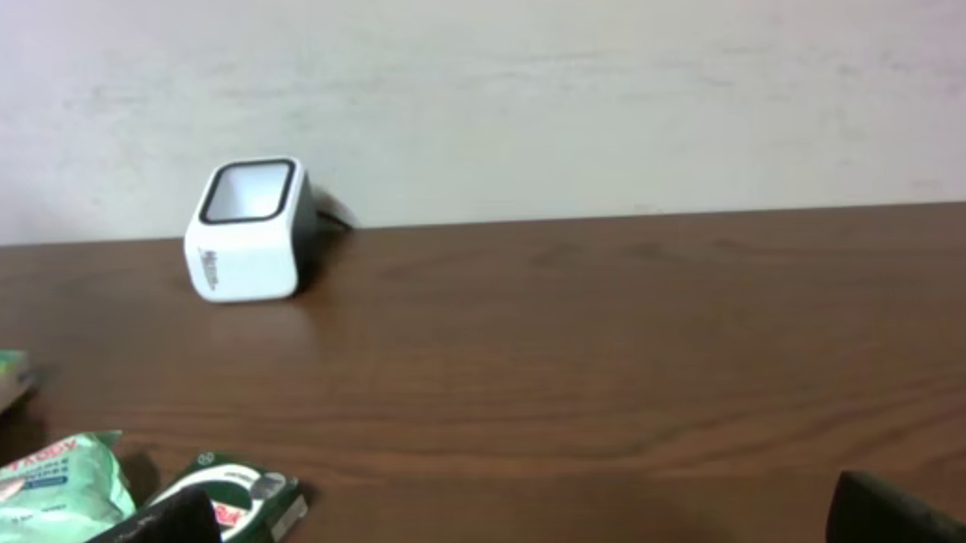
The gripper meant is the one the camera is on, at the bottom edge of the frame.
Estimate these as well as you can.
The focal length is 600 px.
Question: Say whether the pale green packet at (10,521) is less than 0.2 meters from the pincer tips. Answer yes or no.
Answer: No.

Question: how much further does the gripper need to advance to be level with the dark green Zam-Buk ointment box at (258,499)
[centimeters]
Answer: 15.0

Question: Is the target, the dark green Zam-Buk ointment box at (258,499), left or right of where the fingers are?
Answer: left

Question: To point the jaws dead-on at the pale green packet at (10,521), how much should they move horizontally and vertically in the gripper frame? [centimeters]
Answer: 22.9 to the left, 12.7 down

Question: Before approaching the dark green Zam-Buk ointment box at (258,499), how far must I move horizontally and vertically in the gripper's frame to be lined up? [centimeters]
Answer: 12.0 to the left, 12.5 down

